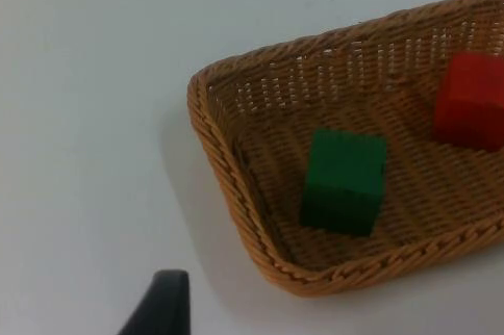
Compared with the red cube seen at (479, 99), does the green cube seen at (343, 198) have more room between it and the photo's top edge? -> yes
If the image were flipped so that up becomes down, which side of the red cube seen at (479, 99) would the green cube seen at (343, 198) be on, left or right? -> left
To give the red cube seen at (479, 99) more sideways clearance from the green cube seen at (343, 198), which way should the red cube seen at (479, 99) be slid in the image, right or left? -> right
